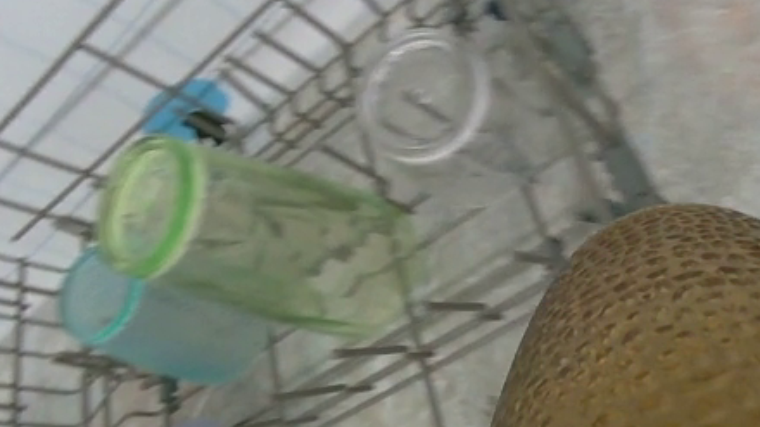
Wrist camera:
The lime green cup — how long is it? Use meters. 0.168 m
How broad is the lime green cup? Use meters. 0.066 m
How far away from the viewer does the lime green cup sit? Use meters. 0.309 m
